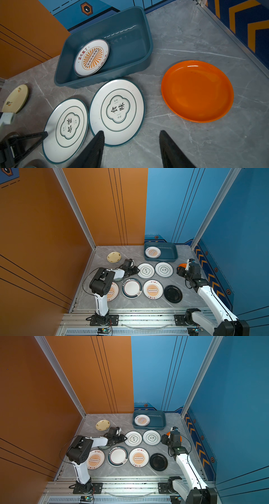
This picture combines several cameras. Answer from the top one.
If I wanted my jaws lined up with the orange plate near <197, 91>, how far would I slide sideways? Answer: right 16.9 centimeters
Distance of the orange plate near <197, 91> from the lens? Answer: about 23.7 centimeters
